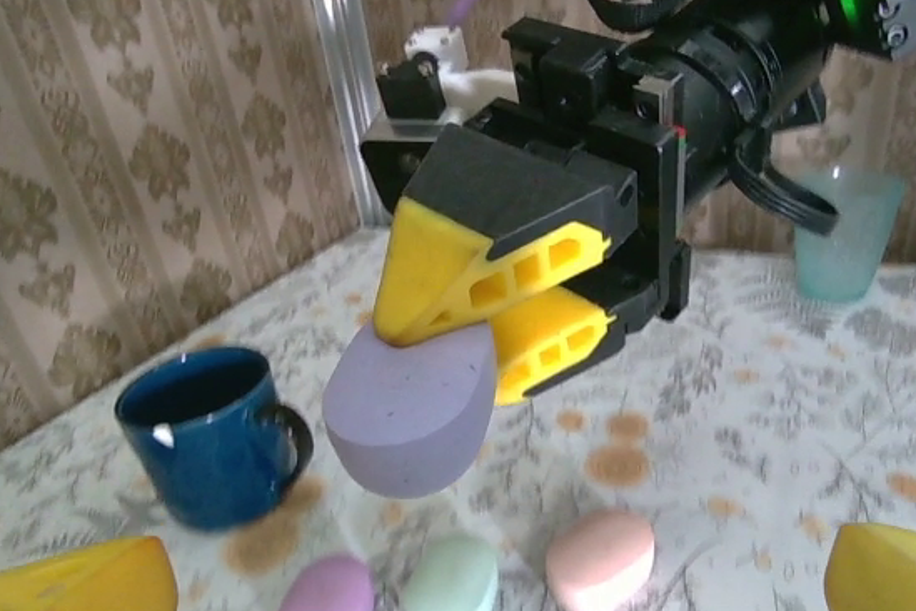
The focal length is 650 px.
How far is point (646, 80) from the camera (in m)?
0.176
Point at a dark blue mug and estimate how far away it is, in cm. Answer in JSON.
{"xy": [216, 456], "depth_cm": 36.5}
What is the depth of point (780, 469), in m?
0.388
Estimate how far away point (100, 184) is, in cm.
56.5
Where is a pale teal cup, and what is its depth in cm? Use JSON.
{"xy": [850, 234], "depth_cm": 51.6}
